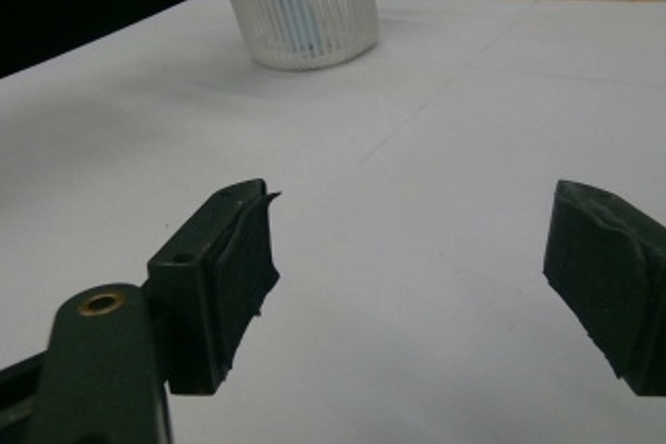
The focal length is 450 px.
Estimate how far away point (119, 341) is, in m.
0.059
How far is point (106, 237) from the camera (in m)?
0.246
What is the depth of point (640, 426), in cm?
13.3
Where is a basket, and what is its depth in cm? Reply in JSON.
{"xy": [297, 7], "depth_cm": 33.6}
